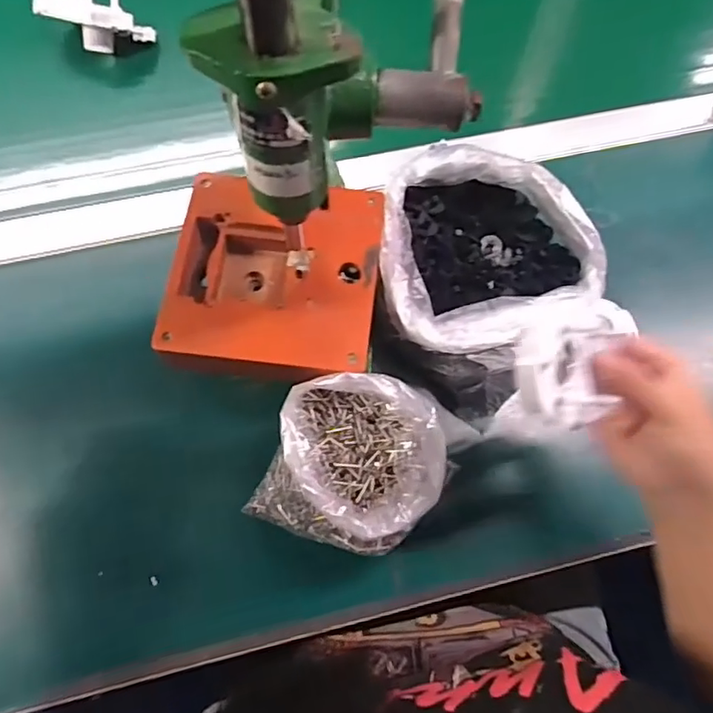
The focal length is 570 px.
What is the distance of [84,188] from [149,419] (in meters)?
0.245

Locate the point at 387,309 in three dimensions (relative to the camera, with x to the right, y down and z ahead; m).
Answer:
(0.024, -0.036, 0.435)

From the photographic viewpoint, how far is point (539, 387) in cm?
27.4

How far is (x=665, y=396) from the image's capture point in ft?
1.043

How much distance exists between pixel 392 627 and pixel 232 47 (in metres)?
0.394

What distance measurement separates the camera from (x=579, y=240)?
47.5 centimetres

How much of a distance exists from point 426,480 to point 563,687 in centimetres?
13.6

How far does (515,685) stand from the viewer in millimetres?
279

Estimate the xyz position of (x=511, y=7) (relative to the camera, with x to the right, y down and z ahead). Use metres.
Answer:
(0.264, -0.594, 0.961)

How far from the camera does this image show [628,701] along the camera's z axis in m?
0.262

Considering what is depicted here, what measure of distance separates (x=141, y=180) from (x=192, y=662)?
1.357ft

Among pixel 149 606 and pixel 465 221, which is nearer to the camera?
pixel 149 606

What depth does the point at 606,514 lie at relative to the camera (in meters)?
0.427

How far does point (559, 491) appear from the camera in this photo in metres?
0.446

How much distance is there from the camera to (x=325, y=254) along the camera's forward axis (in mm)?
427

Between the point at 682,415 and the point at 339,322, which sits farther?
the point at 339,322

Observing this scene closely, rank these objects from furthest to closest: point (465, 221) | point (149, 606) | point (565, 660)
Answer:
point (465, 221), point (149, 606), point (565, 660)

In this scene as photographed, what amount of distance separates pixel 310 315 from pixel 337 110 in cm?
16.2

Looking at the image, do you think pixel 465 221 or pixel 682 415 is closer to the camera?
pixel 682 415

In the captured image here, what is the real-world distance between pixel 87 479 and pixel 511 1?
3.245 ft

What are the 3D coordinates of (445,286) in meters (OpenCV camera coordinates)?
(0.074, -0.058, 0.472)

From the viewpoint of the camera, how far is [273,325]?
0.407m

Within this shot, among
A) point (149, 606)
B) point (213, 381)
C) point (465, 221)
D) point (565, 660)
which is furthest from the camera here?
point (465, 221)
